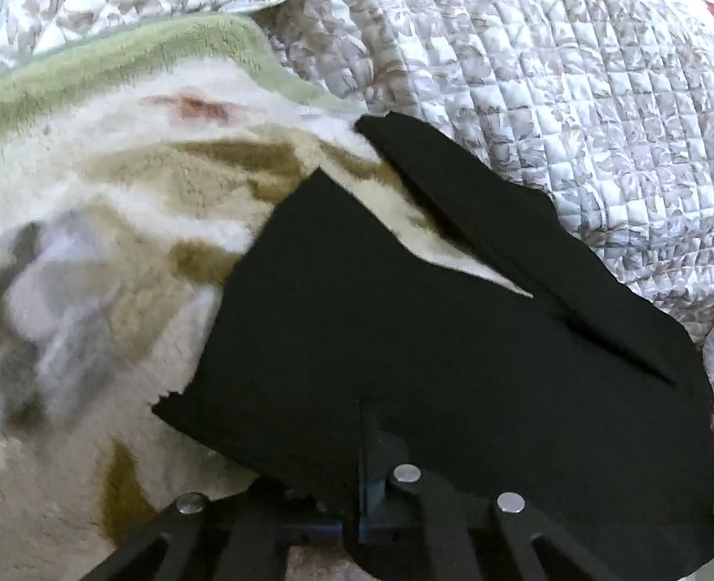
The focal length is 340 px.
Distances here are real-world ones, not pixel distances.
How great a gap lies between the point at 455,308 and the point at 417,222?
2.89 inches

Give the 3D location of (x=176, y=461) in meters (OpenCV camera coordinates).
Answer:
(-0.051, 0.047, 0.075)

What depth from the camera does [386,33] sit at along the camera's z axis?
0.272 m

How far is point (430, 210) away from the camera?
0.224m

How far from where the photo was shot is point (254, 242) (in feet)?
0.416

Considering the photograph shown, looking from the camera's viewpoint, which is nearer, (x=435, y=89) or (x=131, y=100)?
(x=131, y=100)

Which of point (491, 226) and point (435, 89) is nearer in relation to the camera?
point (491, 226)

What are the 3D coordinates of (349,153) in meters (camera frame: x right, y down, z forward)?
(-0.004, -0.080, 0.184)

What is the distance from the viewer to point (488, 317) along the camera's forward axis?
0.170 metres

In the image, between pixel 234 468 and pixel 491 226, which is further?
pixel 491 226

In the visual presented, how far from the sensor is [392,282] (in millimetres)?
154

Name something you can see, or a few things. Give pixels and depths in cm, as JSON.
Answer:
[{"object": "quilted grey-white bedspread", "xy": [571, 80], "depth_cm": 27.4}, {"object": "fluffy cream blanket", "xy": [80, 249], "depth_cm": 8.5}]

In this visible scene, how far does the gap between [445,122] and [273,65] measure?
188 mm

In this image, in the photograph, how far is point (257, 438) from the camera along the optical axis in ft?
0.287

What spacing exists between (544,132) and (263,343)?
0.367 metres

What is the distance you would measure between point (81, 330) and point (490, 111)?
0.383 m

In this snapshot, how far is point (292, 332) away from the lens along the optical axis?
11.5 cm

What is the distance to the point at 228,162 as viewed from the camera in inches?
5.27
